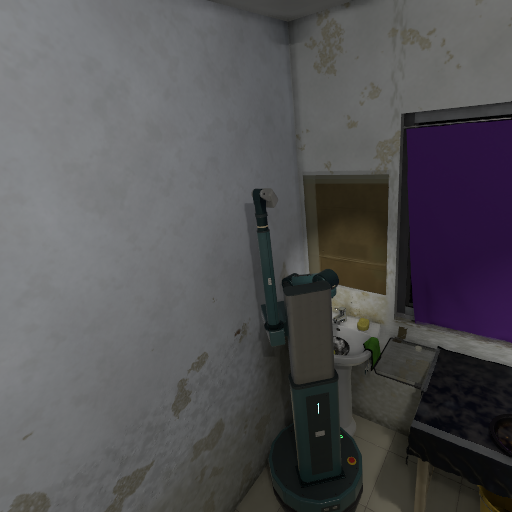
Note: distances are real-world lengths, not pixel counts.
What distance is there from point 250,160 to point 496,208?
1131mm

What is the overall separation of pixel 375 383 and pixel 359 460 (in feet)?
1.69

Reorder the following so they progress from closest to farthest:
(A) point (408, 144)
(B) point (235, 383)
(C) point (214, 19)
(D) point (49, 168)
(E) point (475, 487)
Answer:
(D) point (49, 168), (C) point (214, 19), (A) point (408, 144), (B) point (235, 383), (E) point (475, 487)

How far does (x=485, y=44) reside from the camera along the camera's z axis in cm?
132.7

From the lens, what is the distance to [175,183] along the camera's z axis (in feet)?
4.28

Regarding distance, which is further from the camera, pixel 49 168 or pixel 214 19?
pixel 214 19

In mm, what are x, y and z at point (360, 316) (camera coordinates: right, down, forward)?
(655, 379, 2128)

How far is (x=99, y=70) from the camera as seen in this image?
1023 millimetres

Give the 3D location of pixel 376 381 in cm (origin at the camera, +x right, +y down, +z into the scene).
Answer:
(79.4, 82.7, 223.8)

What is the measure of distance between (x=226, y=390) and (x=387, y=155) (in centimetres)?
143.5

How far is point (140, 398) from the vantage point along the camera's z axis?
1306 mm

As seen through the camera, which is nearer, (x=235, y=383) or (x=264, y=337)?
(x=235, y=383)

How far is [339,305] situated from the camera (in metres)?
2.19

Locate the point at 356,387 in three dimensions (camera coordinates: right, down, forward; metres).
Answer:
(0.699, 0.914, 2.360)

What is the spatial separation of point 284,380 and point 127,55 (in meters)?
1.94

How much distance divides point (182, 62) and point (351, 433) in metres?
2.36

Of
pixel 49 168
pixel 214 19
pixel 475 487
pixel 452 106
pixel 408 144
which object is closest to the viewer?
pixel 49 168

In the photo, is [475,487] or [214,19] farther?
[475,487]

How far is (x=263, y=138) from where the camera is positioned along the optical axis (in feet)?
5.60

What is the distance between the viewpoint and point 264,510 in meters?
1.93

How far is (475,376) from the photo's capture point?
1.68 meters

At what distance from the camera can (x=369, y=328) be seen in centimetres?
203.6

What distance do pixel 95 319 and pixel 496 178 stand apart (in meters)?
1.70
